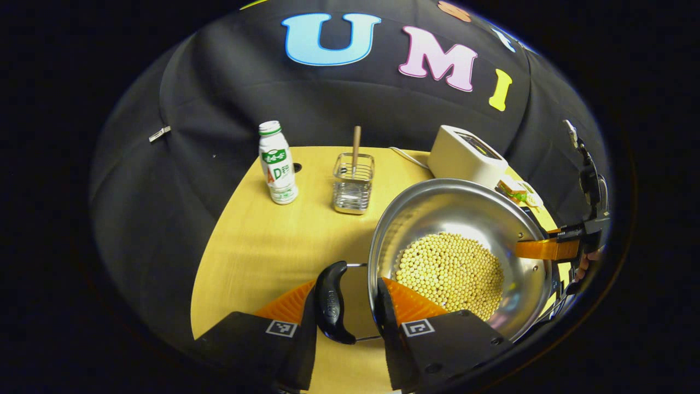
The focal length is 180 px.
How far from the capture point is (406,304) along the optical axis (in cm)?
8.7

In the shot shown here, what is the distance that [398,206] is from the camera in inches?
6.71

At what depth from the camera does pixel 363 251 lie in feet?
0.989

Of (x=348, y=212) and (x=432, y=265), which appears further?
(x=348, y=212)

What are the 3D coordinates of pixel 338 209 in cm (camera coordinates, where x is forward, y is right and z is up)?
(36.3, -2.0, -2.0)

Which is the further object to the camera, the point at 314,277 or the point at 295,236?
the point at 295,236

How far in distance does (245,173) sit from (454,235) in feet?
2.496

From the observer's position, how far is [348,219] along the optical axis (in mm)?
358

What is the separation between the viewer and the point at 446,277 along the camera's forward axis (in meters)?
0.173

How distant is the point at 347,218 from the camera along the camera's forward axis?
1.181 ft

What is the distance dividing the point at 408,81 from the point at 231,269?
31.68 inches

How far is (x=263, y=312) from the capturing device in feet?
0.241

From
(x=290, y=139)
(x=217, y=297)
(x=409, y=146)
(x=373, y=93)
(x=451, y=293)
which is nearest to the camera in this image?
(x=451, y=293)

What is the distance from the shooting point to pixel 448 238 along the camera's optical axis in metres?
0.215

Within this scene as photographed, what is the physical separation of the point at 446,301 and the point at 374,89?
67.9 cm

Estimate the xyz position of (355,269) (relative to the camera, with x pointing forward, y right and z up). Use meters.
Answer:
(0.268, 0.012, -0.129)

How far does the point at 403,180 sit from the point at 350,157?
181 mm

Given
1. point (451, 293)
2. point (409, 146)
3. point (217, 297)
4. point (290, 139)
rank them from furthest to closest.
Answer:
point (409, 146) → point (290, 139) → point (217, 297) → point (451, 293)

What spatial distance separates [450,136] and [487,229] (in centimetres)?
30.3

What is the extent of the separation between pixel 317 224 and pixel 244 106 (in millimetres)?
532

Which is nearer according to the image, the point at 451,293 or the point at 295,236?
the point at 451,293

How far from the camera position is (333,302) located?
98 millimetres

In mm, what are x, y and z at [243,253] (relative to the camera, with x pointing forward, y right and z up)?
(271, -197, -112)
